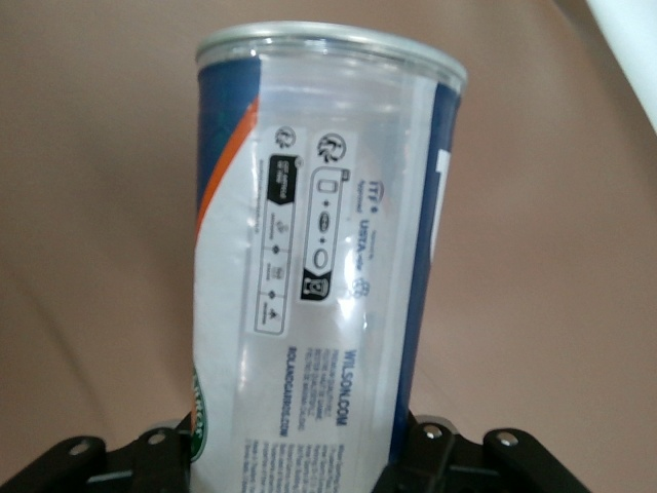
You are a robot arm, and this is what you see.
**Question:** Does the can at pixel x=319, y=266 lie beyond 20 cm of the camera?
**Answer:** no

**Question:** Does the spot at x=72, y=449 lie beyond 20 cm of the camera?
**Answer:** no

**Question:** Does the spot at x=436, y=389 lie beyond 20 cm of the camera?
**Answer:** yes

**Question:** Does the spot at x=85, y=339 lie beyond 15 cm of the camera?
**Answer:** yes

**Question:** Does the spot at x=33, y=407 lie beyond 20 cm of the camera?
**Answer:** yes

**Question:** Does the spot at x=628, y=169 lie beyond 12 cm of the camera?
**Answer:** yes

